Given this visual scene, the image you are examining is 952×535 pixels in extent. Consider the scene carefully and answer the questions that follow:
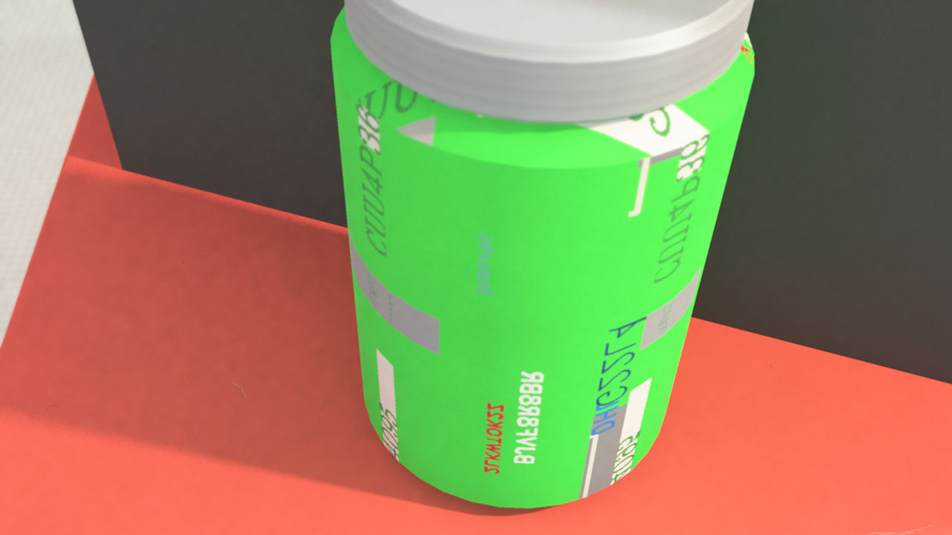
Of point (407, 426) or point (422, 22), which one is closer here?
point (422, 22)

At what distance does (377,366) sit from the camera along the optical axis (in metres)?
0.222

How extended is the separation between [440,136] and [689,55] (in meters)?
0.042

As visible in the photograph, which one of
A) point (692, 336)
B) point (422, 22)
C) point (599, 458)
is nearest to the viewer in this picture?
point (422, 22)

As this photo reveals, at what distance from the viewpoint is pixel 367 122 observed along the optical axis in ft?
0.562

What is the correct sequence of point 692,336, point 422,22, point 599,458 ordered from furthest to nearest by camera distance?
point 692,336 → point 599,458 → point 422,22

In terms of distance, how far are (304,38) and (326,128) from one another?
3.0 cm

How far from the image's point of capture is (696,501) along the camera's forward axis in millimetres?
240

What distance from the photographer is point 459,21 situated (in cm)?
15.2

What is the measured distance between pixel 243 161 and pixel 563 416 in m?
0.149

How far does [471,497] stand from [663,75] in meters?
0.119

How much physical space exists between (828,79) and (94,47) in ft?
0.690

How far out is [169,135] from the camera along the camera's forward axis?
0.308m

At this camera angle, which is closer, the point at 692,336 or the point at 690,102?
the point at 690,102

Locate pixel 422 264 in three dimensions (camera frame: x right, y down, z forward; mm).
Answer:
(-10, -1, 183)

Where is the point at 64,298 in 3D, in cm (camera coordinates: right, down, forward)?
(-12.1, 0.9, 28.5)

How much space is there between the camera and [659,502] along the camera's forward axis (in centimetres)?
24.0

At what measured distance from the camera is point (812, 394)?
265mm

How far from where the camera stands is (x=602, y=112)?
0.156 meters

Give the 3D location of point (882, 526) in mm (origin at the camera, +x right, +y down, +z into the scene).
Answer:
(99, 63, 236)

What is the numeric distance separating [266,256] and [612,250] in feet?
0.504

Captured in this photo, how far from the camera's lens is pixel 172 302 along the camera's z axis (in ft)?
0.933

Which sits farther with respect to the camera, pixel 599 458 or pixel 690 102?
pixel 599 458
